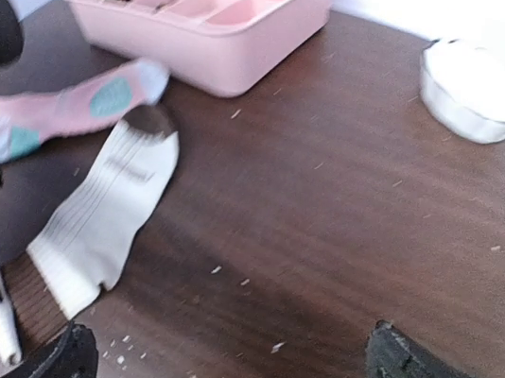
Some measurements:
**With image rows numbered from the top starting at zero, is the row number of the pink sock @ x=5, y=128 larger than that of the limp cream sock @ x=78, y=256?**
No.

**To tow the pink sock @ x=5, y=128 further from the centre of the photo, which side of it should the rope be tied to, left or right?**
Left.

